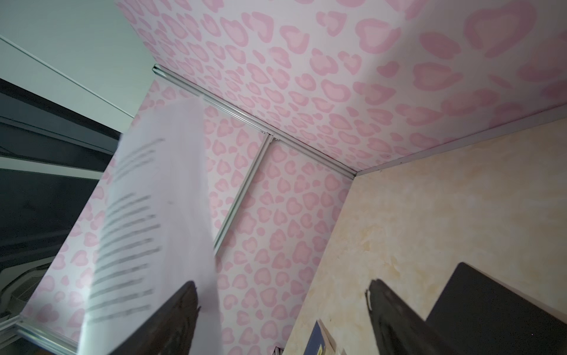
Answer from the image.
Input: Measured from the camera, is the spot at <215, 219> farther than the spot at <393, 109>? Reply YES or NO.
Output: YES
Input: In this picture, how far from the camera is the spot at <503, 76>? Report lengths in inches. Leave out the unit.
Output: 10.3
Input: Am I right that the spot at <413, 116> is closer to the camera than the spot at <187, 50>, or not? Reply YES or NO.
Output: YES
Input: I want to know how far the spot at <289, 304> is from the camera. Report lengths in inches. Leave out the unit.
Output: 32.1
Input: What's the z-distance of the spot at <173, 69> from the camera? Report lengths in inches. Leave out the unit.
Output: 32.2
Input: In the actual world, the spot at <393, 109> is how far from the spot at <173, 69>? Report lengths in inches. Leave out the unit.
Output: 33.1
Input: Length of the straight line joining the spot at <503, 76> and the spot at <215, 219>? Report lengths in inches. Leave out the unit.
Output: 33.6
